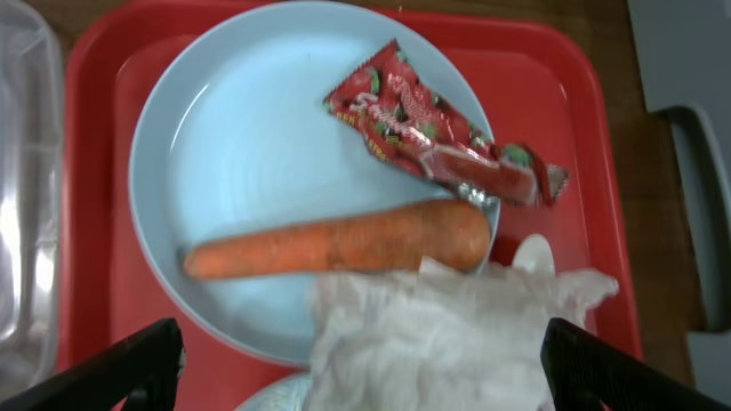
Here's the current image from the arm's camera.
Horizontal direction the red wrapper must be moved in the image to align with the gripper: left.
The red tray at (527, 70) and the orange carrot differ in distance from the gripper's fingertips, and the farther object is the red tray.
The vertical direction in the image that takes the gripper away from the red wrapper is down.
